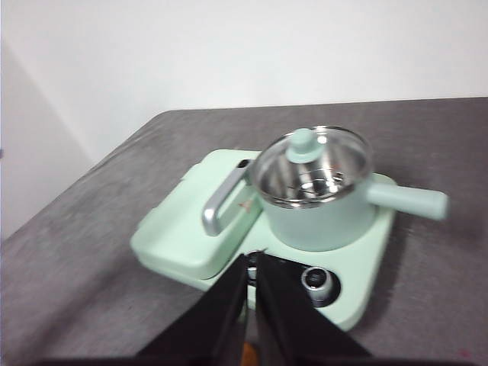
Q1. The knob at (317, 281): how do the jaws need to move on all three axes to get there? Roughly is fine.
A1. The hand-frame displacement from the fingertips to the knob at (317, 281) is 77 mm right, 177 mm down and 222 mm forward.

